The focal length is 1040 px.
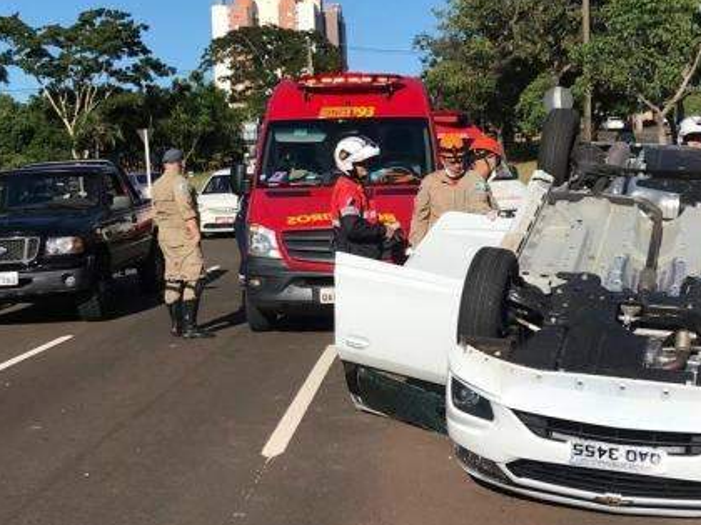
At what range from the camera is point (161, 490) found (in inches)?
220

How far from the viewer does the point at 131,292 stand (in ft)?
48.2

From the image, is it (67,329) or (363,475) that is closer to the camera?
(363,475)

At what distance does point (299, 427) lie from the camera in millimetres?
6754

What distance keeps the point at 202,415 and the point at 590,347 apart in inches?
127

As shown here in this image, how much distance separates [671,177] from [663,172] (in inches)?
3.1

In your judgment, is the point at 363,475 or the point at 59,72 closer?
the point at 363,475

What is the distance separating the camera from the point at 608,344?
4.86m

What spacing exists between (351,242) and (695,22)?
18041 millimetres

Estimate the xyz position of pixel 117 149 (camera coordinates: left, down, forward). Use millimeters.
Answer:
(15388, -7501, 69835)

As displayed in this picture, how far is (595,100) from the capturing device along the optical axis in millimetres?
47747

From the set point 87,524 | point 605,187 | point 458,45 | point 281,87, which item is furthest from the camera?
point 458,45

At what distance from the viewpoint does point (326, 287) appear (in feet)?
31.1

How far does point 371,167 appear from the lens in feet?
33.7

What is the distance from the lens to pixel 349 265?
5600 mm

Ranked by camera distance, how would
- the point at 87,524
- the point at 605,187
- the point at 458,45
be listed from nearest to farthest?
the point at 87,524
the point at 605,187
the point at 458,45

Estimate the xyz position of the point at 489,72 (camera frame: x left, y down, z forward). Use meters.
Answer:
(-7.16, -9.77, 53.42)

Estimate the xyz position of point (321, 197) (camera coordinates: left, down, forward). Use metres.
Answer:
(0.27, -0.60, 9.69)

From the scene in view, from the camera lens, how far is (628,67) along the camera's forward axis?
1002 inches

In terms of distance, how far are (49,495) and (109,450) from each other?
0.83m

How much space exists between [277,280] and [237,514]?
4511mm

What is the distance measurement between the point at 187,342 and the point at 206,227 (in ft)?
39.5

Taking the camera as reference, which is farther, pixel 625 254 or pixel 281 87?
pixel 281 87
